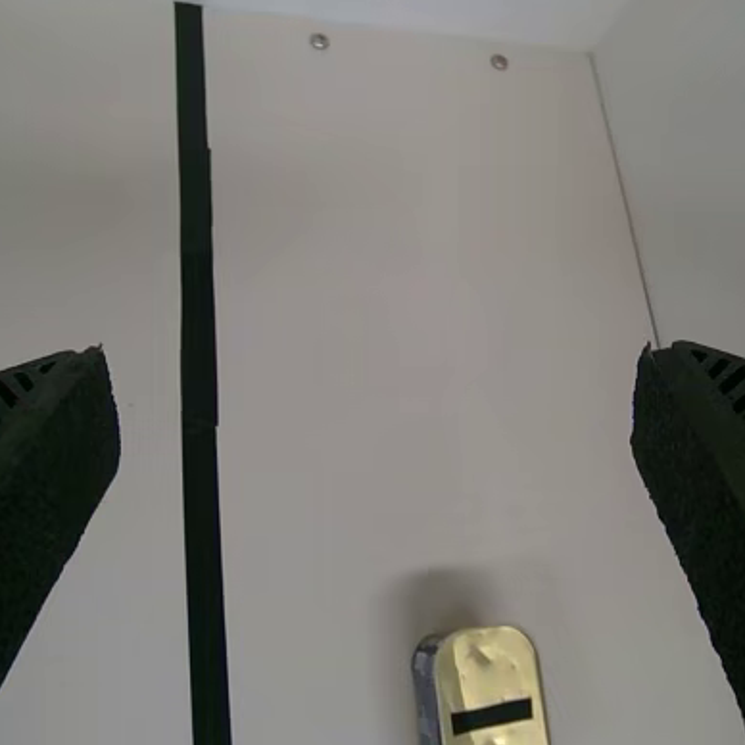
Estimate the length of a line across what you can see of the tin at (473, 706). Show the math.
True size ≈ 6.3 cm
Endpoints: (418, 711), (542, 701)
Size in pixels = √((542 − 418)² + (711 − 701)²) = 124 px
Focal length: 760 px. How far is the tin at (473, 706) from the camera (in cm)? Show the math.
Depth = focal length × true size / size in pixels = 760 × 6.3 / 124 = 38.6 cm
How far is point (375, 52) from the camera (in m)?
0.547
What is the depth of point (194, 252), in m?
0.450
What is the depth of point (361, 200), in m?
0.499
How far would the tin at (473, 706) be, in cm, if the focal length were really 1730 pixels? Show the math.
Depth = focal length × true size / size in pixels = 1730 × 6.3 / 124 = 87.9 cm
